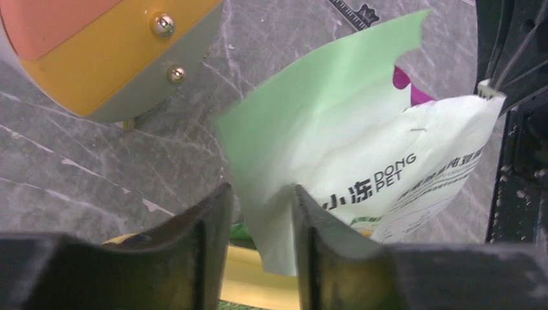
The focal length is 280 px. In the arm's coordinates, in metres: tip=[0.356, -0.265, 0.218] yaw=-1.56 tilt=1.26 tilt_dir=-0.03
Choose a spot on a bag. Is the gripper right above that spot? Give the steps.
Bag: at (327, 132)
Spot straight below the gripper: (261, 189)
Error right in the image ~ 0.034 m
Error up in the image ~ 0.030 m
Image right, in the arm's axes = (cos(yaw), sin(yaw)) = (cos(-1.56), sin(-1.56)) = (0.011, -1.000)
Image up, in the arm's axes = (-sin(yaw), cos(yaw)) = (1.000, 0.011)
Move = error right * image right + error up * image up = 0.034 * (0.011, -1.000) + 0.030 * (1.000, 0.011) = (0.030, -0.034) m
New position = tip + move = (0.356, -0.265) + (0.030, -0.034) = (0.386, -0.299) m
Length of the move = sqrt(0.030**2 + (-0.034)**2) = 0.045 m
Lined up (within 0.02 m)? 0.045 >= 0.02, so no
